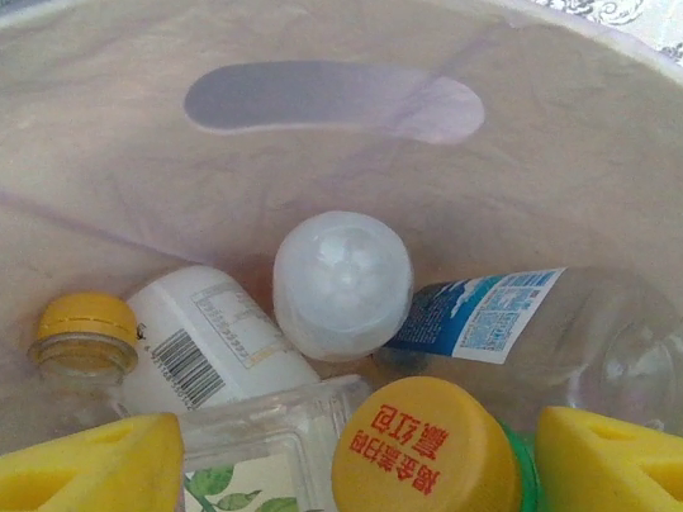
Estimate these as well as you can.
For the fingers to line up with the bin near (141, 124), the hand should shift 2.4 inches left.
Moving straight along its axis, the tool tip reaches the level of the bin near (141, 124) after 2.9 inches.
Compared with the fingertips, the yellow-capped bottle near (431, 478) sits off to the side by 0.5 inches right.
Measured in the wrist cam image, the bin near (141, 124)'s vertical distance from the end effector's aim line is 1.7 inches up.
